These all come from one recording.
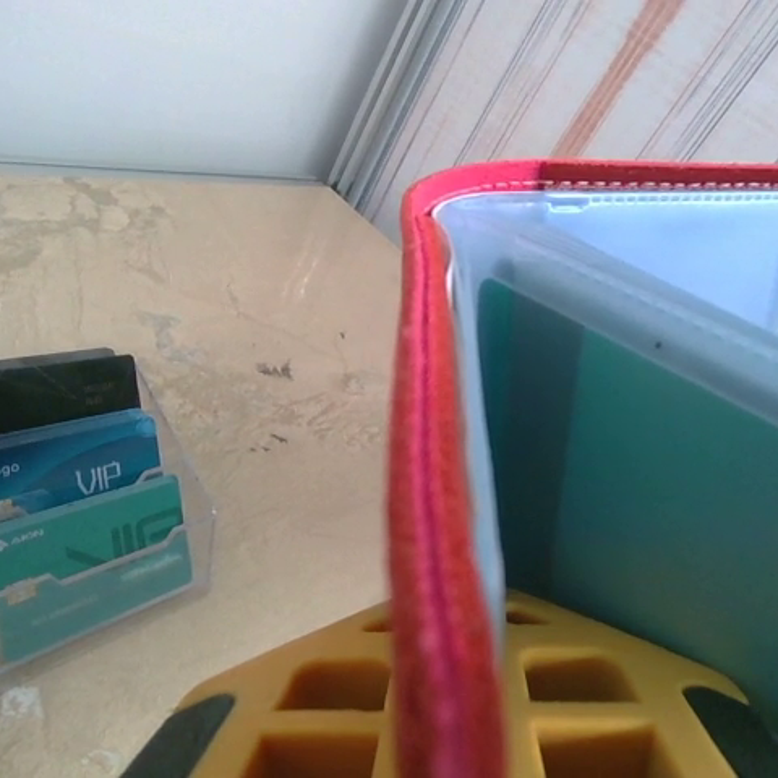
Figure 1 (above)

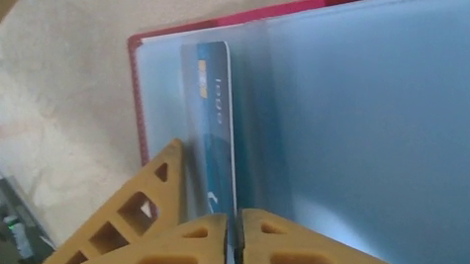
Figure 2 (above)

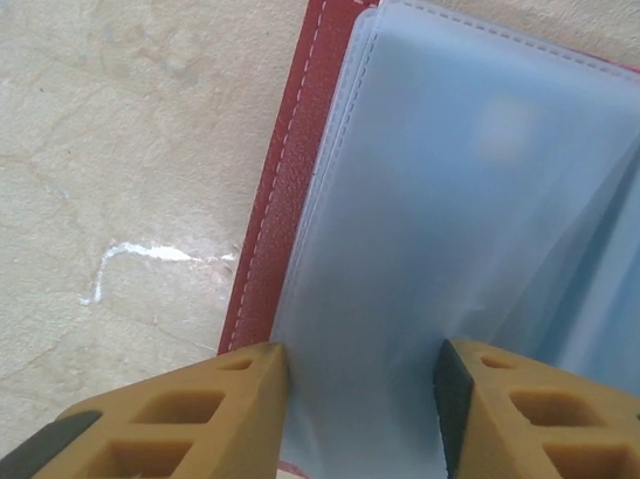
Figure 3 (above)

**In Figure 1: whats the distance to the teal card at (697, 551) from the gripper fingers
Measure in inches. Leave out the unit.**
1.6

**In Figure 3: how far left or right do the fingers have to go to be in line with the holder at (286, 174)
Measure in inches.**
left 0.7

